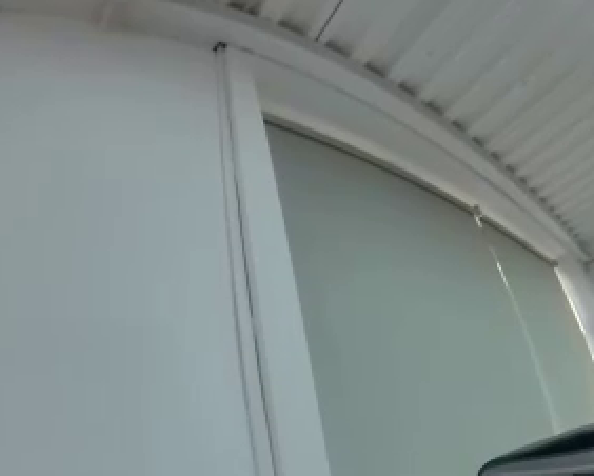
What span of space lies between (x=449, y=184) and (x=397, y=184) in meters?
0.53

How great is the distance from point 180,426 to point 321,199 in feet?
3.52

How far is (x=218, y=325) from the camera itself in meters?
0.55

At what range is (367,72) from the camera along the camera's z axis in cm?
171.7

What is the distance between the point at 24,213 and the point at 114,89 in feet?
1.71

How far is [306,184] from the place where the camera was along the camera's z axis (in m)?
1.35

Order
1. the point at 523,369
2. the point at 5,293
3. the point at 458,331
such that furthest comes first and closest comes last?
the point at 523,369 > the point at 458,331 > the point at 5,293

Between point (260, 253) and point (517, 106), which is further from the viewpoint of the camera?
point (517, 106)

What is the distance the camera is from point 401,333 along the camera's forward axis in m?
1.09

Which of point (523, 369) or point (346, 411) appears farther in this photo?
point (523, 369)

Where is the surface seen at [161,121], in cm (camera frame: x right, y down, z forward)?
(-35.7, -33.2, 85.7)

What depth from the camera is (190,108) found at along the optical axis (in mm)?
960

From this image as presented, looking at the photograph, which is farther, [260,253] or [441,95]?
[441,95]

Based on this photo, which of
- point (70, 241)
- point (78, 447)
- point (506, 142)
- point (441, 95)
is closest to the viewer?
point (78, 447)

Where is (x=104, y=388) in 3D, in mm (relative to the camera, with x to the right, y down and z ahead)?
(-288, 203, 385)

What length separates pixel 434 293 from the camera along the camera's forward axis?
1354mm

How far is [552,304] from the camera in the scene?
90.83 inches

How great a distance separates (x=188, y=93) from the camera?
3.320 feet

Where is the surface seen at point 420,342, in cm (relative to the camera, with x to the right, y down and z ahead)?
(47.3, 37.1, 111.5)

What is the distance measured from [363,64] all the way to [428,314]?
1.34 meters

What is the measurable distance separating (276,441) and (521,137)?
2.68 m

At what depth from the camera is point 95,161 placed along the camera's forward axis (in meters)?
0.67

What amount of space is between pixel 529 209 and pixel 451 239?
1376 mm
